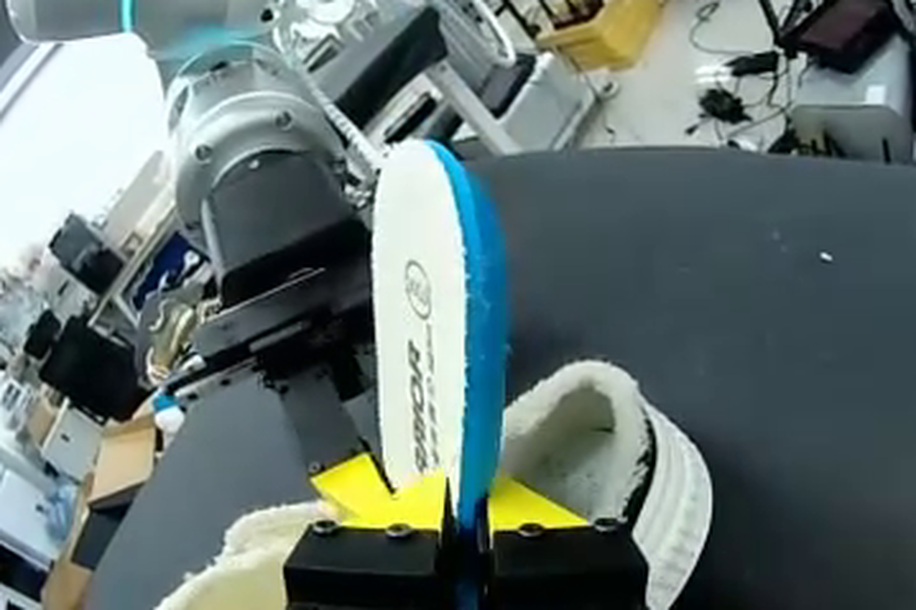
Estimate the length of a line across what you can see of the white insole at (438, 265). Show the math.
Physical size ~ 7.0 cm
Edges: (433, 140), (447, 487)
Apparent size = sqrt((447 - 433)**2 + (487 - 140)**2) = 347 px
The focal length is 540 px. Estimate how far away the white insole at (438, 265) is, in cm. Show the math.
Distance from the camera = focal length * physical size / apparent size = 540 * 7.0 / 347 = 10.9 cm
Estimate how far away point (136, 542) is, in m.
0.438
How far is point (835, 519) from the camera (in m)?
0.123
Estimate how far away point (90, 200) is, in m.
3.625
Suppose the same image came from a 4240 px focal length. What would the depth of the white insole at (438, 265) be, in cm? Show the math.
Distance from the camera = focal length * physical size / apparent size = 4240 * 7.0 / 347 = 85.5 cm
